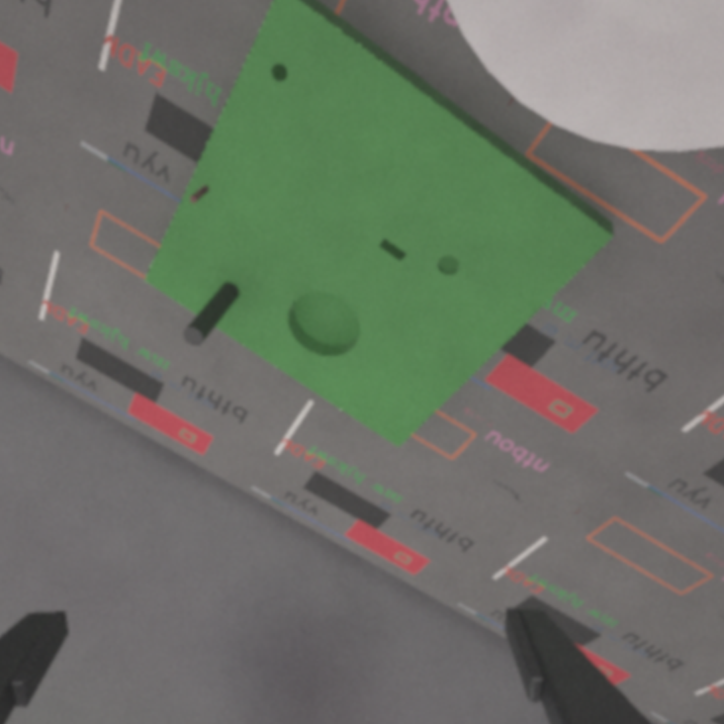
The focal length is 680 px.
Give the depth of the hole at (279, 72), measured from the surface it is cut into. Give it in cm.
1.0

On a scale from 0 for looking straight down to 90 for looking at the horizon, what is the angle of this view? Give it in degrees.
38

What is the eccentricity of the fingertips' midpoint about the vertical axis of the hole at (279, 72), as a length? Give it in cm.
10.5

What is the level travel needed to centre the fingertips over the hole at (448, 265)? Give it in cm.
7.3

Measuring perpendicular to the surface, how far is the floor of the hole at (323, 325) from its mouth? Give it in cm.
1.4

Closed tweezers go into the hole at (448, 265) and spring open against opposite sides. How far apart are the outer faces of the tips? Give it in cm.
1.3

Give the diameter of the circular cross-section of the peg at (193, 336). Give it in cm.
1.3

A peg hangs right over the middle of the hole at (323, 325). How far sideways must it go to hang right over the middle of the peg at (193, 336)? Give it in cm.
6.5

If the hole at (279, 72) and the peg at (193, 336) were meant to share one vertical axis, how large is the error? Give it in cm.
14.2

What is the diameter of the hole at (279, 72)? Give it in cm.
0.9

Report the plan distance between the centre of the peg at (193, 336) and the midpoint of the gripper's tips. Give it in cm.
18.2

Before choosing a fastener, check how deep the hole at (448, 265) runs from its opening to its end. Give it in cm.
0.5

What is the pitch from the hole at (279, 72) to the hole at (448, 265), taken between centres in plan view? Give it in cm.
13.8

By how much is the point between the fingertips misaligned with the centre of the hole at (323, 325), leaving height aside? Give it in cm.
15.0

